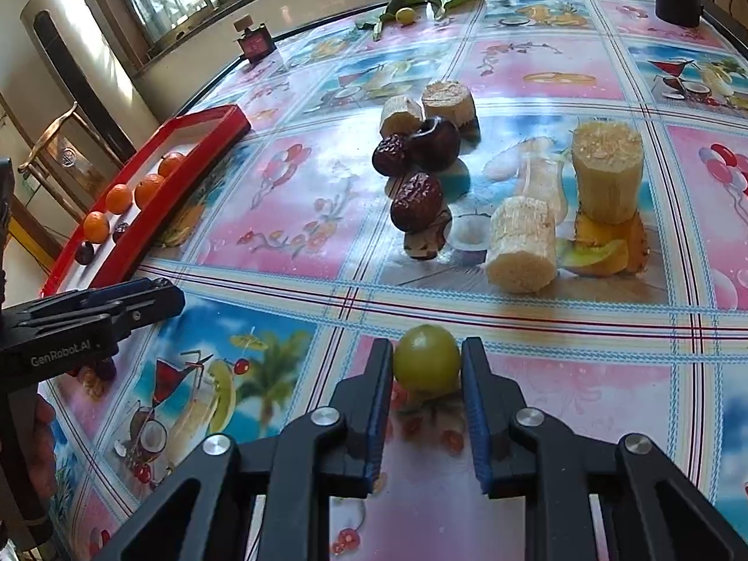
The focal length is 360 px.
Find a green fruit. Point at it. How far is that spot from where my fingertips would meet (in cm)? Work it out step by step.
Where the fingertips would meet: pixel (427, 359), depth ≈ 12.9 cm
Green fruit: pixel (425, 358), depth ≈ 10.6 cm
Ahead = object depth − fingertip depth = 10.6 − 12.9 = -2.3 cm
Right of the fingertips ≈ -0.1 cm
Down from the fingertips ≈ -0.7 cm
Total distance = √(ahead² + right² + down²) = √((-2.3)² + (-0.1)² + (-0.7)²) = 2.4 cm
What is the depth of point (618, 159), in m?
0.116
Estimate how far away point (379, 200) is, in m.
0.183
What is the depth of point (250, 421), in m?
0.127
